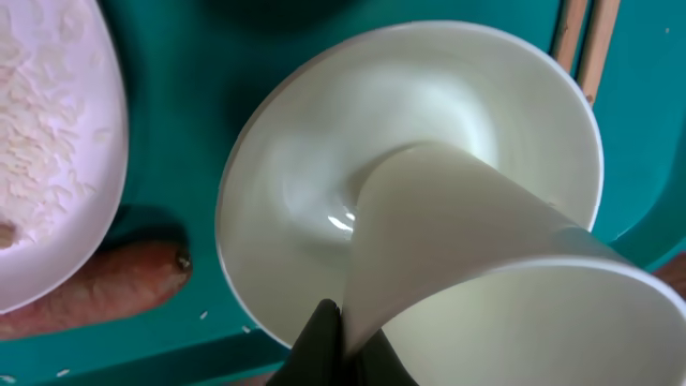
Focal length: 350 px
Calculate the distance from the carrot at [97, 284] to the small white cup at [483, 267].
Just about 140 mm.
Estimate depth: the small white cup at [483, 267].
Somewhere near 63 mm.
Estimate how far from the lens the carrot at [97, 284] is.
Depth: 132 mm.
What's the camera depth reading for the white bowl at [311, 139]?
Roughly 124 mm from the viewpoint.
